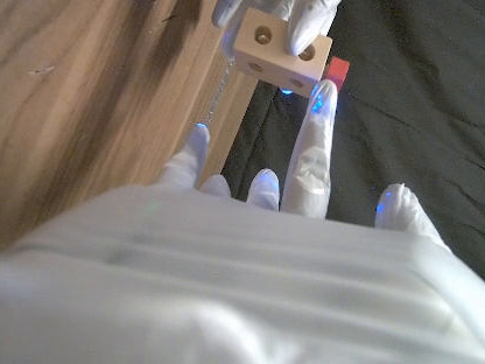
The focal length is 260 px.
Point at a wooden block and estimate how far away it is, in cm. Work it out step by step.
Location: (290, 71)
Endpoints: (236, 36), (323, 69)
Apparent size = sqrt((323 - 236)^2 + (69 - 36)^2) = 93 px
True size ≈ 6.1 cm
Depth = focal length * true size / apparent size = 260 * 6.1 / 93 = 17.1 cm
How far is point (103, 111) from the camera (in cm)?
19.0
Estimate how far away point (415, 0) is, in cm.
74.0
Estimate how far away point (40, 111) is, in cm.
14.5
